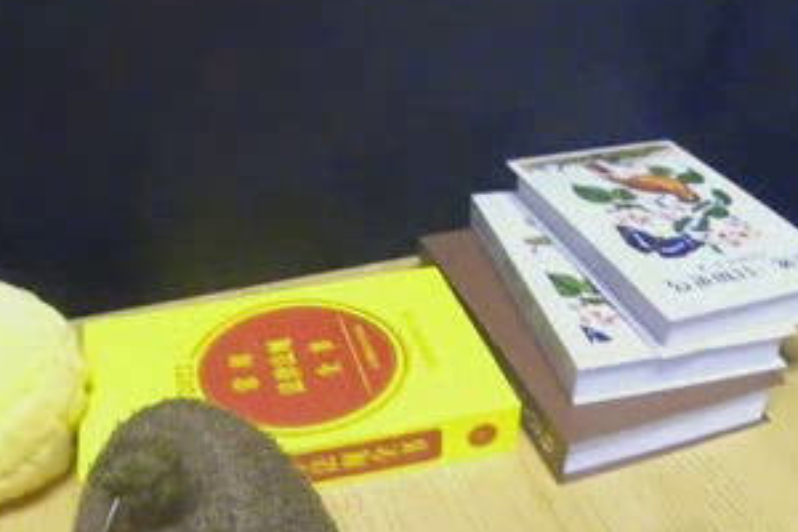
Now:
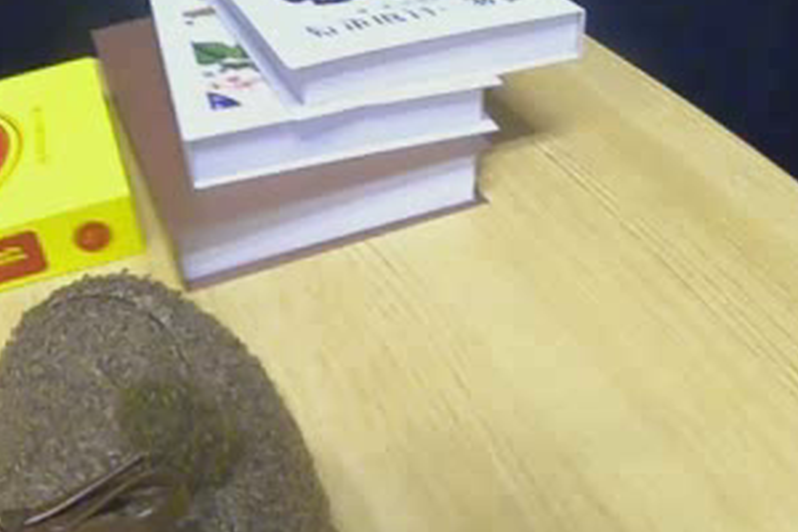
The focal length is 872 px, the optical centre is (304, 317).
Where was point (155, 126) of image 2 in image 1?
[525, 344]
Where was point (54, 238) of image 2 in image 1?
[454, 434]
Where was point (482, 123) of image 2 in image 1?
[776, 361]
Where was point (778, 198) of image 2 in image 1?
out of view
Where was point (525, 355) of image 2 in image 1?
out of view
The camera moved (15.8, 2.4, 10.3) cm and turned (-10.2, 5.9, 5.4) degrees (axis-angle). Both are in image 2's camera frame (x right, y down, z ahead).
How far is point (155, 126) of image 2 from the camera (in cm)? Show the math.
In image 1: (525, 344)
Lens distortion: too large to triangulate
Depth ≈ 44.7 cm
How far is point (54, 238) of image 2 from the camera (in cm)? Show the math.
In image 1: (454, 434)
Lens distortion: too large to triangulate
Depth ≈ 40.6 cm
